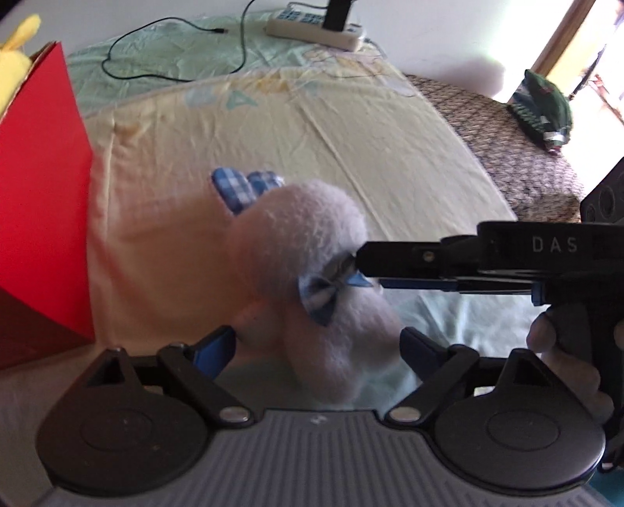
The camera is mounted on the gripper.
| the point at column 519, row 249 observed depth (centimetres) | 8.4 |
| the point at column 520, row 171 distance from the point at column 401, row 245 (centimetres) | 67.5 |
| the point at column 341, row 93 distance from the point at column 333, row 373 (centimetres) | 31.5 |
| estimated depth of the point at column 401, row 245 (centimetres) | 13.0 |
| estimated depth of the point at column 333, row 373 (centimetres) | 12.6 |
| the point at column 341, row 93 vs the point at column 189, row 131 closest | point at column 189, row 131 |
